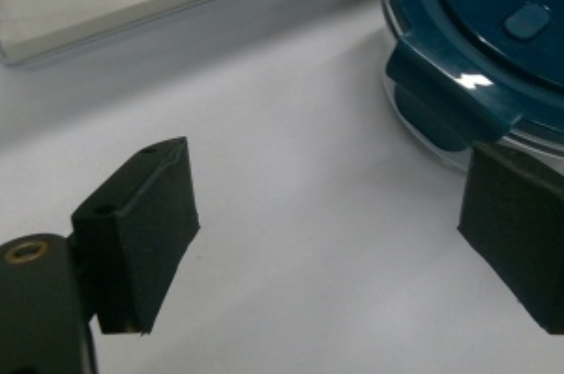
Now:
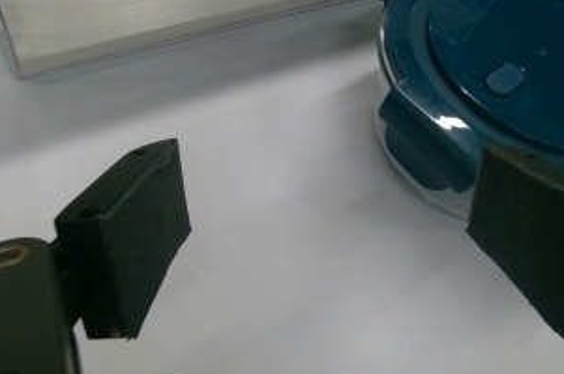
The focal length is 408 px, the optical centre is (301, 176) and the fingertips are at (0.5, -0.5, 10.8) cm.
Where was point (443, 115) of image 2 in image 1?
[462, 72]
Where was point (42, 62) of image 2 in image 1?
[28, 47]
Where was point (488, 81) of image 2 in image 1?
[507, 25]
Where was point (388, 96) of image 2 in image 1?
[396, 52]
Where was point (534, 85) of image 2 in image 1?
[562, 24]
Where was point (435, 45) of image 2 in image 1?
out of view
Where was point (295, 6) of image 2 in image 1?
out of view
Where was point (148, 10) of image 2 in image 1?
out of view
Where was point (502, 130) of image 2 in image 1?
[526, 79]
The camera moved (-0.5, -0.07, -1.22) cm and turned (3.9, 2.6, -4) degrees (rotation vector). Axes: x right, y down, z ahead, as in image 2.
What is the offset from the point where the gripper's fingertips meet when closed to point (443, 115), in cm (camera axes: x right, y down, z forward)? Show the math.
Same point in image 1: (462, 72)
Lens distortion: small
With the camera's turn undone = (462, 72) rotated by (-3.9, -2.6, 4) degrees = (445, 113)
Disparity in x = 445 - 443 = 2 px, too small to triangulate
Estimated depth ≈ 15.7 cm
Right of the camera = (x - centre x) × depth / focal length = (443 - 301) × 15.7 / 408 = 5.5 cm
Down from the camera = (y - centre y) × depth / focal length = (115 - 176) × 15.7 / 408 = -2.3 cm
From the fingertips = (right, down, depth) - fingertips = (5.5, -2.3, 15.7) - (0.5, -0.5, 10.8) = (5.0, -1.8, 4.9) cm
Between the fingers? no
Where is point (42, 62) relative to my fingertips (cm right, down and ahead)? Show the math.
Same point in image 1: (28, 47)
Lens distortion: small
With the camera's turn undone = (28, 47) rotated by (-3.9, -2.6, 4) degrees = (15, 54)
Disparity in x = 15 - 42 = -27 px
Pixels from centre = 15 - 301 = -286 px
Depth = (focal length × move right - pixels from centre × move ahead) / disparity = (408 × (-0.5) - (-286) × (-1.22)) / (-27) = (-204 - 348.92) / (-27) = -552.92 / (-27) = 20.5 cm
Right of the camera ≈ -13.2 cm
Down from the camera ≈ -5.8 cm
From the fingertips = (right, down, depth) - fingertips = (-13.2, -5.8, 20.5) - (0.5, -0.5, 10.8) = (-13.7, -5.3, 9.7) cm
Between the fingers? no
